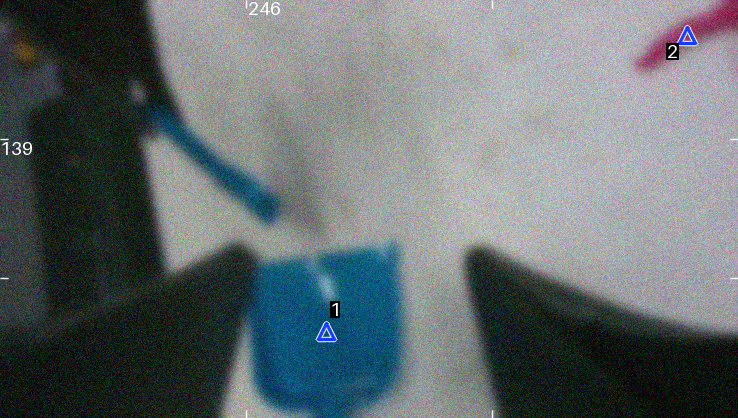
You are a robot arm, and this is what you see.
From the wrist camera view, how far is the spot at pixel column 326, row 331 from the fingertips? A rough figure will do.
Roughly 7 inches.

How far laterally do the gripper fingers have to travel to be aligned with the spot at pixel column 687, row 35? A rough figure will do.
Should be 9 inches right.

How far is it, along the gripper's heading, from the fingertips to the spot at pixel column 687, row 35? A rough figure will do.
The spot at pixel column 687, row 35: 7 inches.

